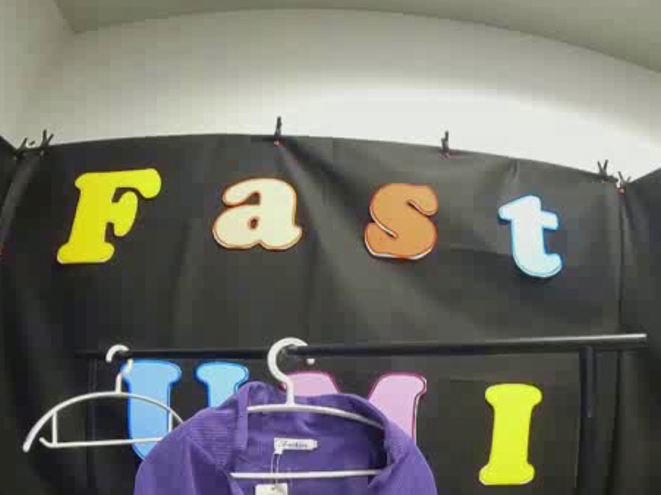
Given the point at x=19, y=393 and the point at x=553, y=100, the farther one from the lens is the point at x=553, y=100.
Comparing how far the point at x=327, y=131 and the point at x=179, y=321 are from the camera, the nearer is the point at x=179, y=321.
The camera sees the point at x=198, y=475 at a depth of 48.8 centimetres.
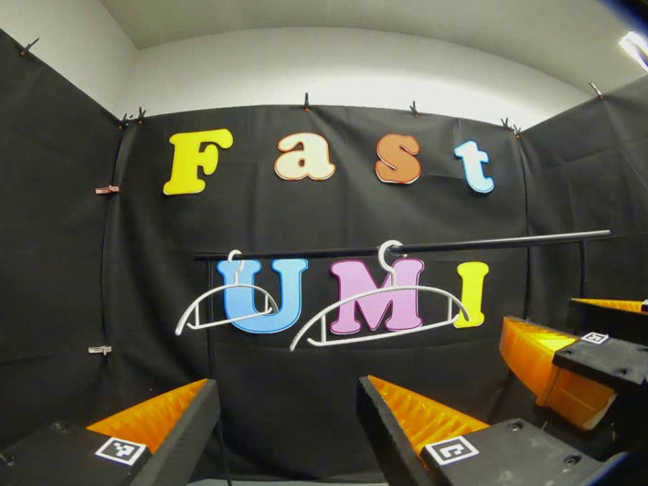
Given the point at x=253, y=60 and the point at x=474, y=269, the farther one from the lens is the point at x=253, y=60.
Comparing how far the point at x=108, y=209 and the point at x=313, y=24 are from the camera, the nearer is the point at x=108, y=209.
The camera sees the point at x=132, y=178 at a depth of 96.3 centimetres.
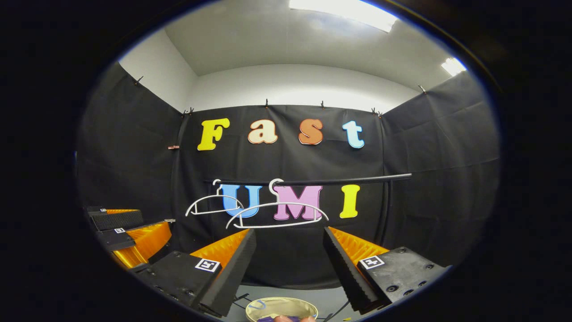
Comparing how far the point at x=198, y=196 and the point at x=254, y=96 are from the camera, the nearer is the point at x=198, y=196.
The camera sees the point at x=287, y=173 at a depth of 103.5 centimetres.
